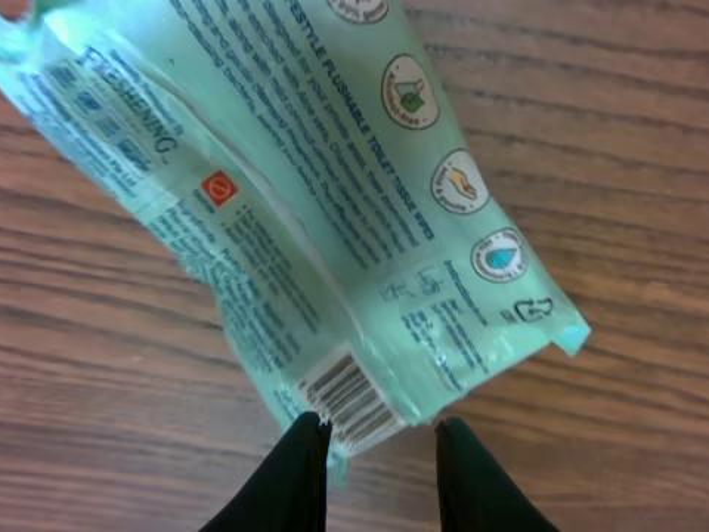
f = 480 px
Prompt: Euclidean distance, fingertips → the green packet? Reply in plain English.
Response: Distance from the claw tips to the green packet is estimated at 2.9 inches.

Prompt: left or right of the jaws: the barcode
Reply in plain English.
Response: Relative to the end effector, the barcode falls on the left.

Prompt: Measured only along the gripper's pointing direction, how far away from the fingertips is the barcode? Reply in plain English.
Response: Ignoring sideways offset, the barcode is ahead of the fingertips along the tool axis by 0.9 inches.

